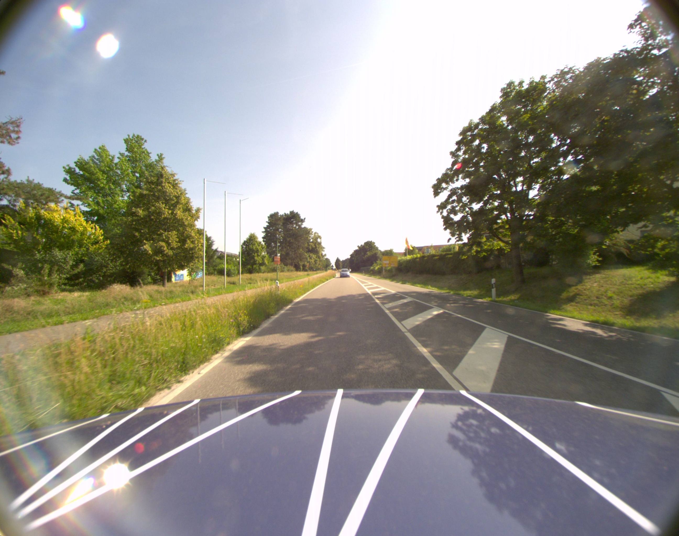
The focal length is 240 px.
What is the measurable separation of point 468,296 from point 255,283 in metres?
19.4

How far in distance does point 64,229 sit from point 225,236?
9.59 metres

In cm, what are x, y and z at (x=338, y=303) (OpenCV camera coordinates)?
(-12, 150, 1092)

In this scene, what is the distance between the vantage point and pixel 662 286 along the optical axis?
27.8 feet

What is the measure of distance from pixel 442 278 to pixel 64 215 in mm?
30394

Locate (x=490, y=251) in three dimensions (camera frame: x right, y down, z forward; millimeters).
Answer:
(10406, -1313, 16607)

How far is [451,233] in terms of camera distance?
16.2 meters

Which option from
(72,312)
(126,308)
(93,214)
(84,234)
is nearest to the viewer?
(72,312)

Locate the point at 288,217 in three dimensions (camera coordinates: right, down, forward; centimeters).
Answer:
(-1636, -1669, 7468)

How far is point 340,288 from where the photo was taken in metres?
20.4

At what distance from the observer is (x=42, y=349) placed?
4917 millimetres

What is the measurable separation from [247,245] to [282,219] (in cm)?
3804

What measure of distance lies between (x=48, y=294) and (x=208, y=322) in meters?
12.0

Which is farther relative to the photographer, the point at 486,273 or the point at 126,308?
the point at 486,273

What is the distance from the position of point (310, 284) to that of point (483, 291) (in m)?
11.6

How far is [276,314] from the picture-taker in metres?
8.97

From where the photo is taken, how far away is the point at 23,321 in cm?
701

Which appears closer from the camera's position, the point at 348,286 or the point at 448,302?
the point at 448,302

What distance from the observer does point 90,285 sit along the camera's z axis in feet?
59.3

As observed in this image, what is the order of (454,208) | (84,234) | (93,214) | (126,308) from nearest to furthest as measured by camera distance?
(126,308), (454,208), (84,234), (93,214)

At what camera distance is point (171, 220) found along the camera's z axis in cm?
1565

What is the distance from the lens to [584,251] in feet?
37.1

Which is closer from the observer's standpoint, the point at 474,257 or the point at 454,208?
the point at 454,208
